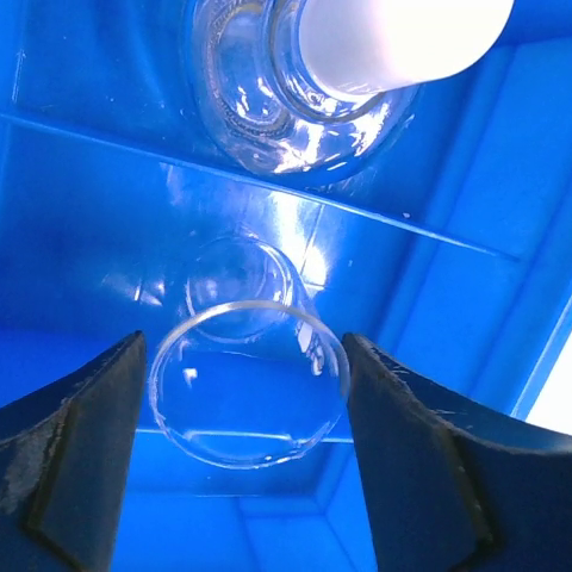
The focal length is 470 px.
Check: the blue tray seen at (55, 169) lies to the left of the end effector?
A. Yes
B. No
A
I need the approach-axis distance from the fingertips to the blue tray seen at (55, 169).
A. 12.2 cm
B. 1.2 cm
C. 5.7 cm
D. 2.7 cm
C
